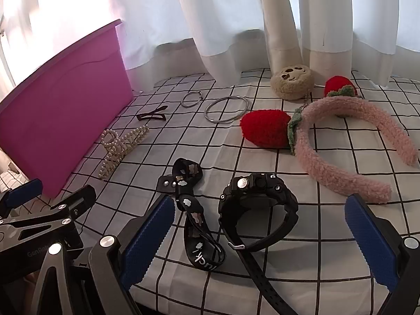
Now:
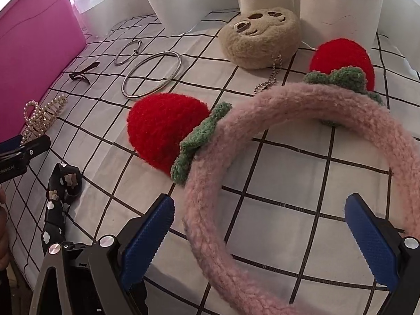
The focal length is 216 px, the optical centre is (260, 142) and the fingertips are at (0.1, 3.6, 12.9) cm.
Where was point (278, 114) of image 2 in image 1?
[321, 112]
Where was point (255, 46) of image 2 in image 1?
[297, 85]
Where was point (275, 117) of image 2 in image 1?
[320, 113]
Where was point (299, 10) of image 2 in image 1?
[309, 65]
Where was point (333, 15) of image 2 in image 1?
[329, 64]
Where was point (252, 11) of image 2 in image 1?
[284, 68]
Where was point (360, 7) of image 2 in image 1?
[341, 57]
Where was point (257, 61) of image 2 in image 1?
[297, 94]
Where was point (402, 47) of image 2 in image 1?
[367, 74]
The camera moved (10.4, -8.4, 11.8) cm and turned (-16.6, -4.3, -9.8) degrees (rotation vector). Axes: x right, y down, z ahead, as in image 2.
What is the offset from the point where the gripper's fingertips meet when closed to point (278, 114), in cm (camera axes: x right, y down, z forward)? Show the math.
In image 1: (321, 112)
Lens distortion: too large to triangulate
Depth ≈ 13.4 cm
Right of the camera = (x - centre x) × depth / focal length = (278 - 260) × 13.4 / 216 = 1.1 cm
Down from the camera = (y - centre y) × depth / focal length = (114 - 142) × 13.4 / 216 = -1.7 cm
From the fingertips = (right, down, depth) - fingertips = (1.1, -1.7, 13.4) - (0.1, 3.6, 12.9) = (1.0, -5.3, 0.5) cm
Between the fingers? no
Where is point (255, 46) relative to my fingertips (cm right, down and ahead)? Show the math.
In image 1: (297, 85)
Lens distortion: small
Corrected for the turn = (297, 85) rotated by (16.6, 4.3, 9.8) degrees = (336, 19)
Parallax in x = 336 - 255 = 81 px
Pixels from centre = 336 - 260 = 76 px
Depth = (focal length × move right - pixels from centre × move ahead) / parallax = (216 × 10.4 - 76 × 11.8) / 81 = (2246.4 - 896.8) / 81 = 1349.6 / 81 = 16.7 cm
Right of the camera ≈ -0.4 cm
Down from the camera ≈ -8.0 cm
From the fingertips = (right, down, depth) - fingertips = (-0.4, -8.0, 16.7) - (0.1, 3.6, 12.9) = (-0.5, -11.6, 3.8) cm
Between the fingers? no
